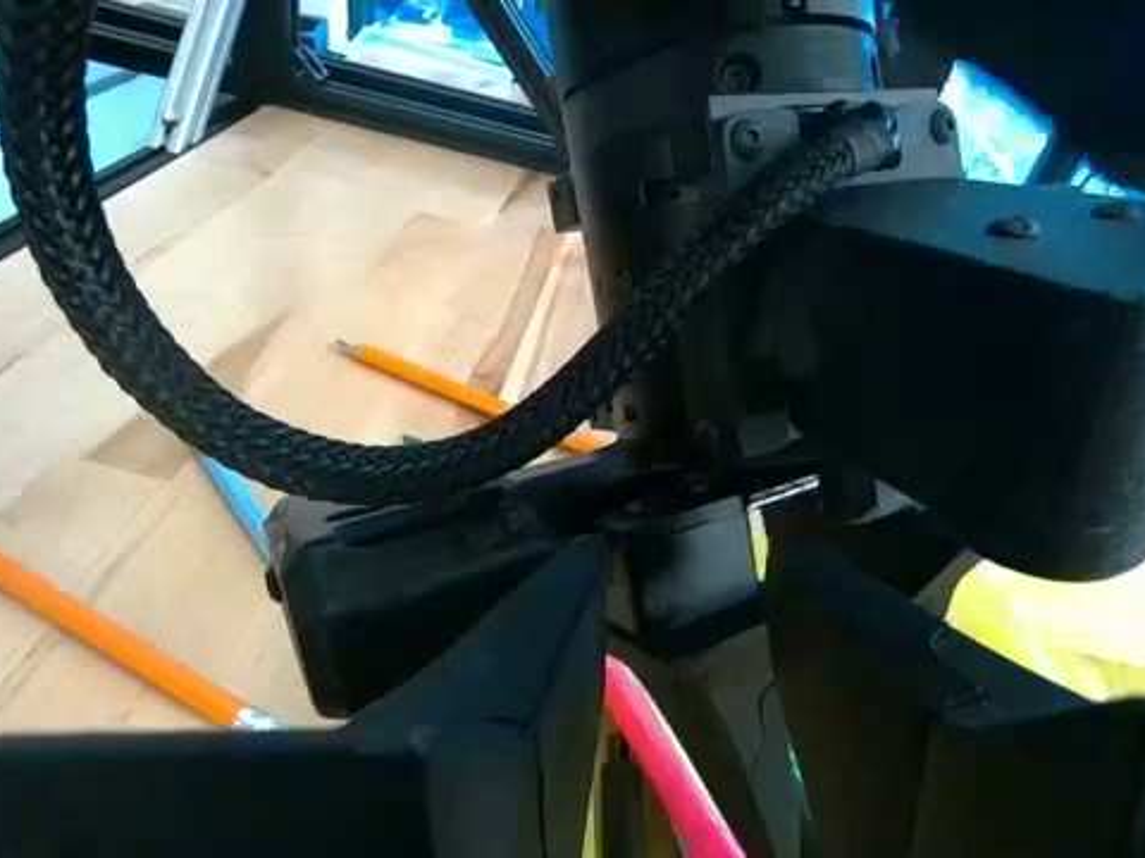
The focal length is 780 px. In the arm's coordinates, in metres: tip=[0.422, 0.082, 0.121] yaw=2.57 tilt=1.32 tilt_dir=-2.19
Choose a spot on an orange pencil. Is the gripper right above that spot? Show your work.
Orange pencil: at (17, 582)
Going straight down, the gripper lands at: (650, 661)
Error right in the image ≈ -0.159 m
Error up in the image ≈ 0.076 m
Image right, in the arm's axes = (cos(yaw), sin(yaw)) = (cos(2.57), sin(2.57)) = (-0.841, 0.541)
Image up, in the arm's axes = (-sin(yaw), cos(yaw)) = (-0.541, -0.841)
Move = error right × image right + error up × image up = -0.159 × (-0.841, 0.541) + 0.076 × (-0.541, -0.841) = (0.093, -0.150) m
Goal = tip + move = (0.422, 0.082) + (0.093, -0.150) = (0.515, -0.068) m
Distance to move = √(0.093² + (-0.150)²) = 0.176 m
Lined up (within 0.02 m)? 0.176 ≥ 0.02, so no
